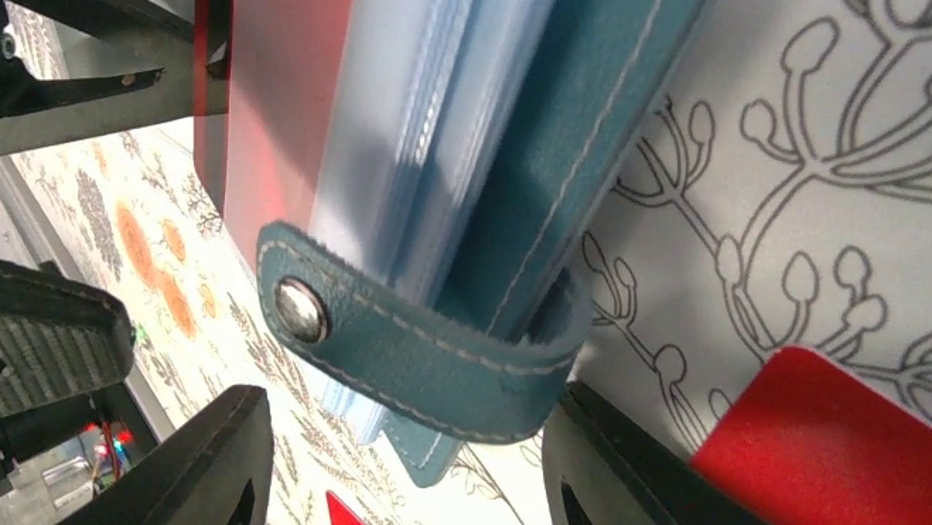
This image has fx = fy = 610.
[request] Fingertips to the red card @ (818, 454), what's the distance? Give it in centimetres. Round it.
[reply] 5 centimeters
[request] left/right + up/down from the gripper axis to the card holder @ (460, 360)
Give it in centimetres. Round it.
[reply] Right: 0 centimeters, then up: 3 centimeters
